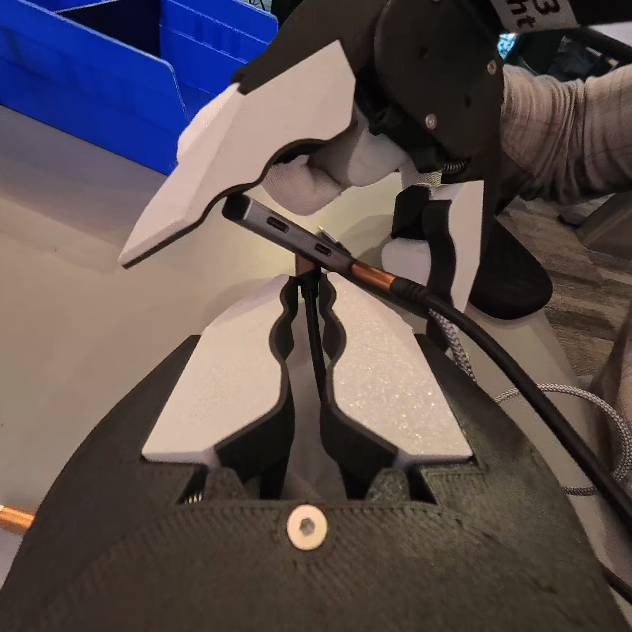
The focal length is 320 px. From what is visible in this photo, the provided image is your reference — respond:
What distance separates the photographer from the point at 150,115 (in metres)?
0.25

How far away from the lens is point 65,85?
25.0 centimetres

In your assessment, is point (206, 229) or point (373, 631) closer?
point (373, 631)

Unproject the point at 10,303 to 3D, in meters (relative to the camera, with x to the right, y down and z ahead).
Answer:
(-0.192, -0.008, 0.196)

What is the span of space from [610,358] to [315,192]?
1.001ft

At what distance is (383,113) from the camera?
12.4 cm

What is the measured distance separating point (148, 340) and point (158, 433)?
0.533ft

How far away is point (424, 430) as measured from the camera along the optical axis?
0.07 metres

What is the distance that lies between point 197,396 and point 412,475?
49 mm

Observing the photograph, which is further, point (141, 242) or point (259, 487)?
point (259, 487)

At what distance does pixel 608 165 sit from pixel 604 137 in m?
0.03

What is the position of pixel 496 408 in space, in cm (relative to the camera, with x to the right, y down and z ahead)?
(4.0, 2.1, 7.4)

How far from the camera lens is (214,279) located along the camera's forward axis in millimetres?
250

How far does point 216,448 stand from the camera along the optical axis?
0.06 meters

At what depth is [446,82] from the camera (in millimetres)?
126

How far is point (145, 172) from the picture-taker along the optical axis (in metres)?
0.29

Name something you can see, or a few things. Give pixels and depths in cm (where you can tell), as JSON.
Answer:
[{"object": "black cable", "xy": [313, 332]}, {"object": "grey table", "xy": [30, 295], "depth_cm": 20.2}]
